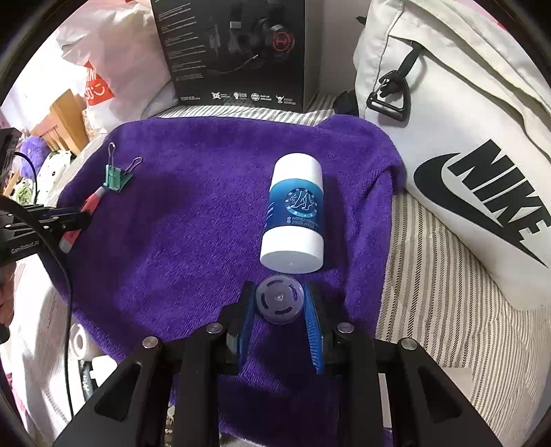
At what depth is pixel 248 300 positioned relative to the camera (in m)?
0.099

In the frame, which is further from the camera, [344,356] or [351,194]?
[351,194]

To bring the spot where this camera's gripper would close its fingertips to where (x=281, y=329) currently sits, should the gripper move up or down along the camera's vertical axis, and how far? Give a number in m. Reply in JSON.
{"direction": "down", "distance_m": 0.020}

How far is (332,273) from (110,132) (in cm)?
32.7

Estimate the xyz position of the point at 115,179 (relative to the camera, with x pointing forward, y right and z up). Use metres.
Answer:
(0.177, -0.181, 0.061)

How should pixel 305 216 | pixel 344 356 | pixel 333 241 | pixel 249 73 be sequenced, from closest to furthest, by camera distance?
pixel 344 356
pixel 305 216
pixel 333 241
pixel 249 73

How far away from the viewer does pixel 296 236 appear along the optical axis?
0.354 ft

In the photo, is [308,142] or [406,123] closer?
[406,123]

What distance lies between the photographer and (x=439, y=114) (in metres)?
0.095

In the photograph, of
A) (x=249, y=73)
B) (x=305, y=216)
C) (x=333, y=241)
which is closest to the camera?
(x=305, y=216)

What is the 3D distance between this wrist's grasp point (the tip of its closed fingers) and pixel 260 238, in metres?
0.040

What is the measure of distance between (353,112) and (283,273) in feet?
0.726

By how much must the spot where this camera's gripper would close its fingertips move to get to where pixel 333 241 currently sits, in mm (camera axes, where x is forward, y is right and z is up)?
(12, 35, 31)

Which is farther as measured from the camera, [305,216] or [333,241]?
[333,241]

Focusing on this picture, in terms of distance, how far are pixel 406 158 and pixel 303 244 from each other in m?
0.111

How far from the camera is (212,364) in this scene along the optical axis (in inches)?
2.37

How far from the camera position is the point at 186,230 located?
0.153 meters

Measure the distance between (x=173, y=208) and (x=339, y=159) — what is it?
14.3 cm

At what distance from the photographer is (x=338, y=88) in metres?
0.260

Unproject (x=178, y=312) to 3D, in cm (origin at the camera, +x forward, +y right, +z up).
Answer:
(12.3, -6.7, -5.2)

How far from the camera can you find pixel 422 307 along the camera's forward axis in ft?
0.396

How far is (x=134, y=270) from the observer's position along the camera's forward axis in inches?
5.43

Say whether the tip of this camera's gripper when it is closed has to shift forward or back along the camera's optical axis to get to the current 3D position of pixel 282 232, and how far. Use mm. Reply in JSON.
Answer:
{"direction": "back", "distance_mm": 19}

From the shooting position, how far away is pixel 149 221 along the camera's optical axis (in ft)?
0.523

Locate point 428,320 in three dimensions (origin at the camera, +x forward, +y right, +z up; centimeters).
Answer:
(11.5, 10.6, -6.2)

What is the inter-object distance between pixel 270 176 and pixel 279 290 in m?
0.099

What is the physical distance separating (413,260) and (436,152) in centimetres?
8.3
